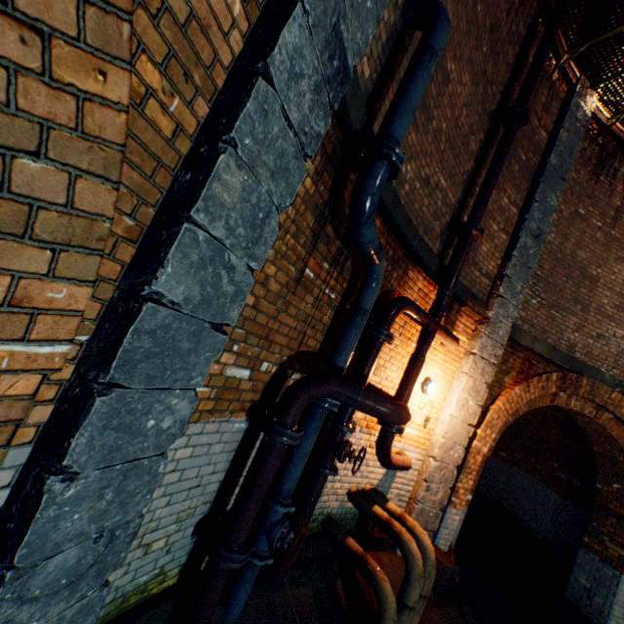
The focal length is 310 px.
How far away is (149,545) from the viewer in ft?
7.35

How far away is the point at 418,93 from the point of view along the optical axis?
248 cm

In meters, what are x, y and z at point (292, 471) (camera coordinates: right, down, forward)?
(-0.18, 1.54, 3.01)

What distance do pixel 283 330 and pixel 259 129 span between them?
1.64 m

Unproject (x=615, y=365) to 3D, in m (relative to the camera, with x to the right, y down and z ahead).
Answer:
(6.25, 1.09, 6.42)

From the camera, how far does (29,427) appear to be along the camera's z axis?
1.25 m

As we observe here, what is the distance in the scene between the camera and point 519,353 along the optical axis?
609 centimetres

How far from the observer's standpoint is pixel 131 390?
1390mm

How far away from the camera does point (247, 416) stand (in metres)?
2.74

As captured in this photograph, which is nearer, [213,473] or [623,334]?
[213,473]

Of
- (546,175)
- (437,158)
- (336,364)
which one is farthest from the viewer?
(546,175)

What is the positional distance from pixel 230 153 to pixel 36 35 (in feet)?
2.38

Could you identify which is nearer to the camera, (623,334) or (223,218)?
(223,218)

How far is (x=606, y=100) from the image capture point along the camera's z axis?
6.59 m

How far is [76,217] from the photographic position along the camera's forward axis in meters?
0.98

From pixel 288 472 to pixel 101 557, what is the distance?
1.66 m

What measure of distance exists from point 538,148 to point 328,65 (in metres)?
6.10

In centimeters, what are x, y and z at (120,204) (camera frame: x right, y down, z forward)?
(-76, -43, 124)

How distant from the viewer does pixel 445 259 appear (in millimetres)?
4930

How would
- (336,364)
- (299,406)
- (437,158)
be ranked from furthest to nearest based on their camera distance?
(437,158) → (336,364) → (299,406)

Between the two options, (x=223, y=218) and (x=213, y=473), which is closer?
(x=223, y=218)

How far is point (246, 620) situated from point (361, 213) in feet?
12.8

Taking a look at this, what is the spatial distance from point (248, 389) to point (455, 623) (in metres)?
5.12
